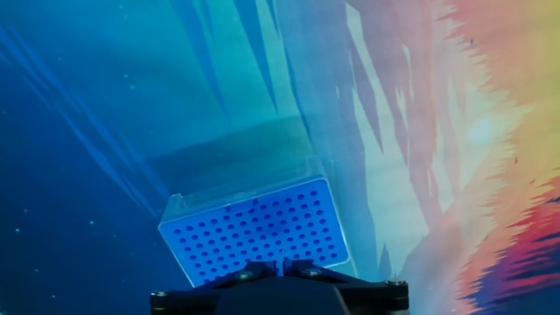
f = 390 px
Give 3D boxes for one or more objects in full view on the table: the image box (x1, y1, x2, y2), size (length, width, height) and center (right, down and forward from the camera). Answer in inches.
- blue pipette tip box: [159, 159, 349, 286]; [4.9, 3.1, 1.3]; [-0.7, 2.0, 11.9] in

